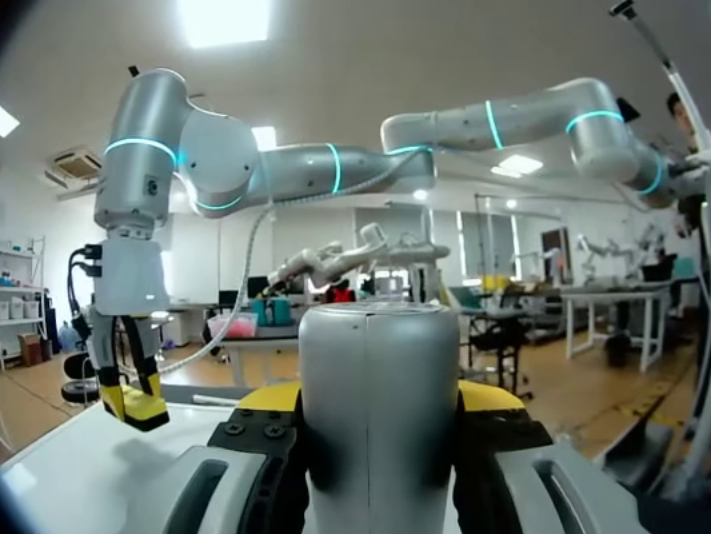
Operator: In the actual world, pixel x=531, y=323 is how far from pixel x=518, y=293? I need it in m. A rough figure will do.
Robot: 1.9 metres
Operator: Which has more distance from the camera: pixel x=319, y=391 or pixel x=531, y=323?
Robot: pixel x=531, y=323
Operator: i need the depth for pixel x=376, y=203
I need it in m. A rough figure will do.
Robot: 4.7 metres
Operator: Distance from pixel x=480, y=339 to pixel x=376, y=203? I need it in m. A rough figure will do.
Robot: 3.2 metres
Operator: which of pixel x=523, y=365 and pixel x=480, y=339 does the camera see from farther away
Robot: pixel x=523, y=365
